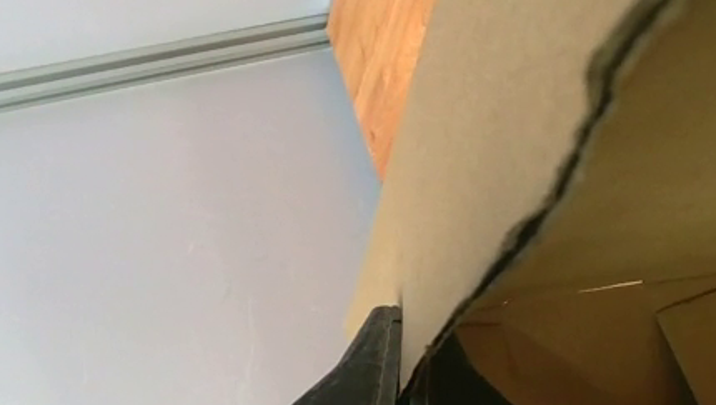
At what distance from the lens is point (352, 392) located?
3.79 inches

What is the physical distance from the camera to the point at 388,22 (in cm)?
64.5

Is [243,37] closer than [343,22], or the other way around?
[343,22]

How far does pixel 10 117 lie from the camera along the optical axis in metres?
0.81

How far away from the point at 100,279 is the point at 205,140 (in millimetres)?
192

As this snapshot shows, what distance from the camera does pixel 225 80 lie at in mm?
862

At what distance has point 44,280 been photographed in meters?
0.76

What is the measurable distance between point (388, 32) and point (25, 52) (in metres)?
0.40

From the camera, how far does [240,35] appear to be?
854 millimetres

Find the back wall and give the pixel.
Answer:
[541,65]

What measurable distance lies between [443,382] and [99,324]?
72.4 centimetres

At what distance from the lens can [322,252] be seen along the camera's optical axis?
81.6cm

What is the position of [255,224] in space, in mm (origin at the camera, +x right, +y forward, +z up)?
(-113, 815, -26)

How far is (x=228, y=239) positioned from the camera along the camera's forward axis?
80.5 centimetres

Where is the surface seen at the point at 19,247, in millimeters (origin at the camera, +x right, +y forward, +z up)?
(-353, 770, -48)

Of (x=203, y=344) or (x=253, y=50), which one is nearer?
(x=203, y=344)

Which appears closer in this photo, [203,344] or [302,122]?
[203,344]

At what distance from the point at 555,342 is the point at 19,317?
2.156 feet
